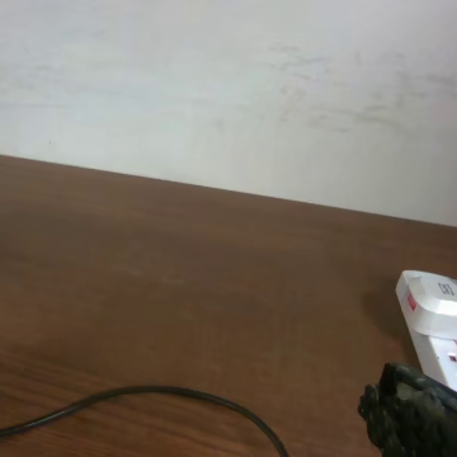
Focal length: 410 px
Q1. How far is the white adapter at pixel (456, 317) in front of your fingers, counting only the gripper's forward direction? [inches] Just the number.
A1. 7.8

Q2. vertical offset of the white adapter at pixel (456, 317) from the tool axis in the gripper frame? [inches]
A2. 5.2 down

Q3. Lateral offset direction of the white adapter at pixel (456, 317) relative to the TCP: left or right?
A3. right

